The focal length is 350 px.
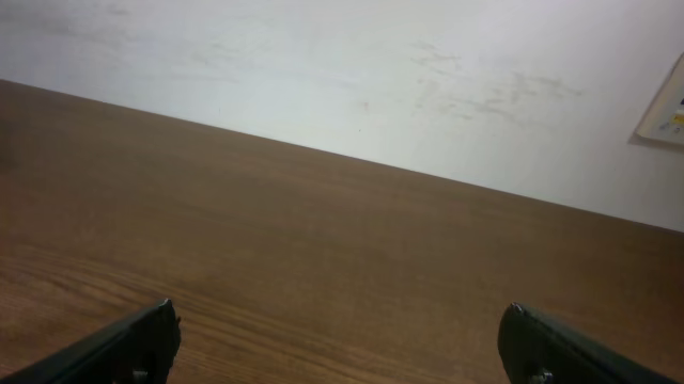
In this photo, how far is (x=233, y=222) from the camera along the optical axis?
41.7cm

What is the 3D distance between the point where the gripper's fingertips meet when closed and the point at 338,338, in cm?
22.1

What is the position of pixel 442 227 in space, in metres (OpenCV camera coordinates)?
(0.144, 0.051, 0.480)

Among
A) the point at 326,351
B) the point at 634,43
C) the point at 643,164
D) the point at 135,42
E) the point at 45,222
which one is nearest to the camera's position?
the point at 326,351

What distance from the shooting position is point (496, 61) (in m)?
0.538

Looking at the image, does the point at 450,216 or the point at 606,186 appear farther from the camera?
the point at 606,186

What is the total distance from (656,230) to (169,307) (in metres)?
0.759

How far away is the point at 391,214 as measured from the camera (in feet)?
1.601

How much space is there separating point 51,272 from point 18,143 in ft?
1.045

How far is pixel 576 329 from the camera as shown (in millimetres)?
350

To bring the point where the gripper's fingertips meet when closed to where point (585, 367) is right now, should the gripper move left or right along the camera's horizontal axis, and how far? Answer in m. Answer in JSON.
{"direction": "right", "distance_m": 0.046}

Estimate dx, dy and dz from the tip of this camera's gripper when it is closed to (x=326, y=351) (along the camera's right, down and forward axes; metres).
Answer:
(-0.010, 0.097, 0.188)

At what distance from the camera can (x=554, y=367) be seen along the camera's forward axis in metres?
0.073

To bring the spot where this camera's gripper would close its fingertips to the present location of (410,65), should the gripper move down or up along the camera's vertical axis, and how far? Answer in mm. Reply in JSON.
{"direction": "up", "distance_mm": 238}

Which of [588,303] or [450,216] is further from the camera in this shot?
[450,216]

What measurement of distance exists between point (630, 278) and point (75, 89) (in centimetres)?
98.5

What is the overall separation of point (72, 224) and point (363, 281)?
31.8 cm

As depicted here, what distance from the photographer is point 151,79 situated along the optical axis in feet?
2.125

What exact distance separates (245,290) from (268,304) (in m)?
0.028

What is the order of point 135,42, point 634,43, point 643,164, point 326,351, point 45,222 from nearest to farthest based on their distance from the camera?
point 326,351
point 45,222
point 634,43
point 643,164
point 135,42

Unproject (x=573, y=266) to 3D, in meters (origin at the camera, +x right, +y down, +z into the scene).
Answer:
(0.305, 0.098, 0.447)

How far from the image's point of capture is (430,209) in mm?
518

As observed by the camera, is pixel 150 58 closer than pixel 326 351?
No

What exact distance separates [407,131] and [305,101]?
0.620 feet

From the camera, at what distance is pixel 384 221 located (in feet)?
1.545

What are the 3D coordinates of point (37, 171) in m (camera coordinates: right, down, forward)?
(-0.391, -0.025, 0.446)

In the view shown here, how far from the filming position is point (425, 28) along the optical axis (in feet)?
1.759
